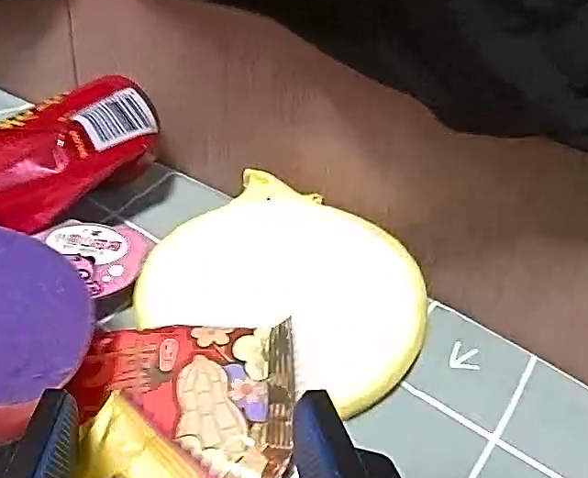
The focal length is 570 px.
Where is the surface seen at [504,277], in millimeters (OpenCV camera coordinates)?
(82, 14, 208)

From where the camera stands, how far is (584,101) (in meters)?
0.138

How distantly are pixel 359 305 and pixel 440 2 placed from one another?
106 millimetres

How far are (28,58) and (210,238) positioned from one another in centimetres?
20.9

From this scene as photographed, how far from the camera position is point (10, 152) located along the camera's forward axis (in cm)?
20.6

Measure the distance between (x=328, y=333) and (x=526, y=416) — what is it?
0.081 metres

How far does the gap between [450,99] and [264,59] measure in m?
0.095

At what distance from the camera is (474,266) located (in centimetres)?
21.4

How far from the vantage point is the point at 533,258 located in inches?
7.74

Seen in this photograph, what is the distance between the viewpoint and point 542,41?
0.435 ft

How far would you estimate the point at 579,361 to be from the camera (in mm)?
200

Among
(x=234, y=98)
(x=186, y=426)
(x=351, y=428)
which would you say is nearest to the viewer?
(x=186, y=426)

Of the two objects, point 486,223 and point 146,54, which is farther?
point 146,54

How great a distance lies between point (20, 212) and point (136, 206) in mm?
63

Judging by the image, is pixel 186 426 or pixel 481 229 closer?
pixel 186 426

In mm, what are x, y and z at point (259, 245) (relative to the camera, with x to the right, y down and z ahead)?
(-13, 2, 219)

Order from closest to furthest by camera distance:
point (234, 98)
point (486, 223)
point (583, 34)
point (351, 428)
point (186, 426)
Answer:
1. point (583, 34)
2. point (186, 426)
3. point (351, 428)
4. point (486, 223)
5. point (234, 98)

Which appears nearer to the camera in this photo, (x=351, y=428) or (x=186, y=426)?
(x=186, y=426)

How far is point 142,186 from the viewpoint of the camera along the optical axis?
0.892 feet

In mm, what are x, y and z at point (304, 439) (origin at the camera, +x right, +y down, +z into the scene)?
(3, 40, 109)

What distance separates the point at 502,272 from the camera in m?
0.207

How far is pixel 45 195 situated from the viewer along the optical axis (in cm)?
21.3
